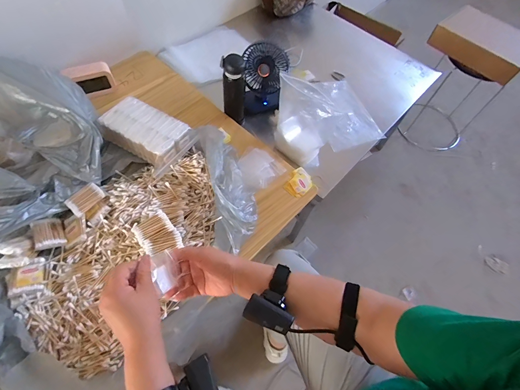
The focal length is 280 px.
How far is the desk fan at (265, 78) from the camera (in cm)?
86.9
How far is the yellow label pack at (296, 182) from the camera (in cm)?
74.9
